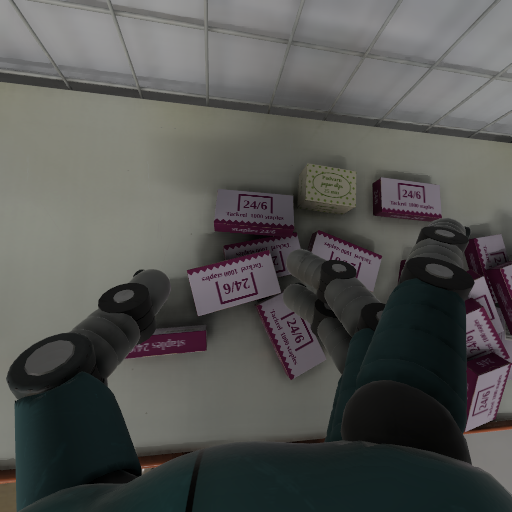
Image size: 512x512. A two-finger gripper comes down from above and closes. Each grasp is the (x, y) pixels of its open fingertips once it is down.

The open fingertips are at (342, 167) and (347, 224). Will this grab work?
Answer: Yes

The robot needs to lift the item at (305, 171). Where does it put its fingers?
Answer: [[322, 222], [323, 164]]

